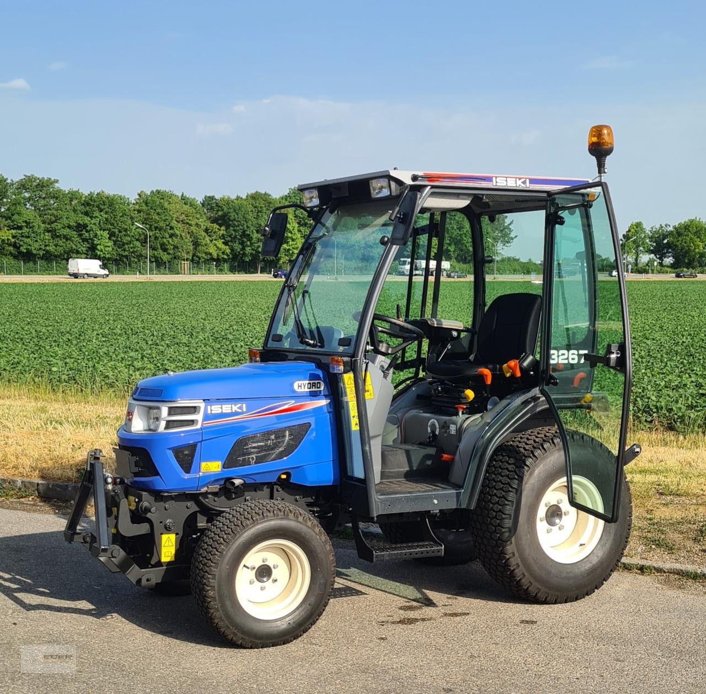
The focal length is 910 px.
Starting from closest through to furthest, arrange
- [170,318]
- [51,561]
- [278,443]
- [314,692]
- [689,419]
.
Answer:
[314,692] → [278,443] → [51,561] → [689,419] → [170,318]

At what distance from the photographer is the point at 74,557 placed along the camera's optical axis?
6598 millimetres

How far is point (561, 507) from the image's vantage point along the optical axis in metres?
5.72

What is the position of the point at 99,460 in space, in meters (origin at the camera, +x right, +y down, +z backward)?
(-1.46, 0.65, -5.19)

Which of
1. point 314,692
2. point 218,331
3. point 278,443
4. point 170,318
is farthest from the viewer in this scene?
point 170,318

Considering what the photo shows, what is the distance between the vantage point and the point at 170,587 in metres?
5.78

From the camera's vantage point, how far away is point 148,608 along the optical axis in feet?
18.2

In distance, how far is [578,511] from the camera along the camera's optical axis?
5801 millimetres

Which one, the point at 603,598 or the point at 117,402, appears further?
the point at 117,402

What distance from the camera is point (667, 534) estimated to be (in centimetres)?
682

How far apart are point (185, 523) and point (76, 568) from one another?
1701 mm

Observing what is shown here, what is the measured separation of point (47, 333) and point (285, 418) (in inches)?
738

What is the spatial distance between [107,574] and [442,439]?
2486 millimetres

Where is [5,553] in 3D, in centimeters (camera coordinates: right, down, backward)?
(-255, 151, -664)

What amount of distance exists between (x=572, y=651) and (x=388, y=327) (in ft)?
7.14

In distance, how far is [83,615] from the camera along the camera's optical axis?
17.5ft

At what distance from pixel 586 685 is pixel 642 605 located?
137 centimetres

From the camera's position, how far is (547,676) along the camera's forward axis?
4.43m

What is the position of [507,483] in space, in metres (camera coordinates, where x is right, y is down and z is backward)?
(0.94, 0.83, -5.50)

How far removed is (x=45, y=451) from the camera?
9.38m

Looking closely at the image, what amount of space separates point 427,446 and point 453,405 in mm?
351

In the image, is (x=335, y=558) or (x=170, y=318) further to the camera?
(x=170, y=318)

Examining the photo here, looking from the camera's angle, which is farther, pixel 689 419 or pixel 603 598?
pixel 689 419
